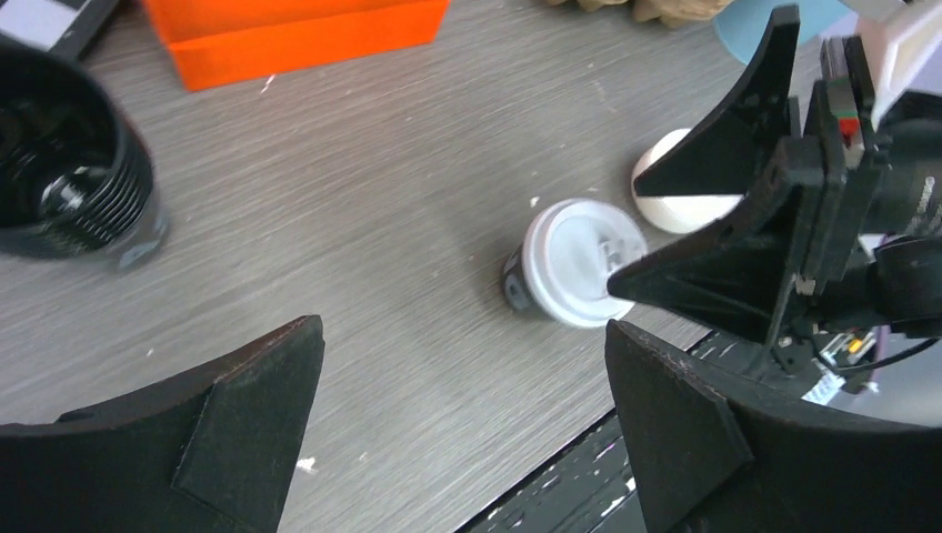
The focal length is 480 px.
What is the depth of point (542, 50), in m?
0.474
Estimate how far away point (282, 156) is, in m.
0.370
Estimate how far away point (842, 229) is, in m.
0.181
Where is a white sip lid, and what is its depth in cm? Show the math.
Pixel: (583, 241)
Opposite edges: (565, 322), (597, 201)
Size in the image = sqrt((597 - 565)**2 + (322 - 201)**2) = 125 px
Actual size ~ 8.6 cm
Distance = focal length * actual size / size in the image = 480 * 8.6 / 125 = 33.0 cm
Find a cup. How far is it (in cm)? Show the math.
Pixel: (83, 213)
Opposite edges: (84, 72), (84, 260)
Size in the image = 260 - 72 = 188 px
Actual size ~ 8.8 cm
Distance = focal length * actual size / size in the image = 480 * 8.8 / 188 = 22.5 cm
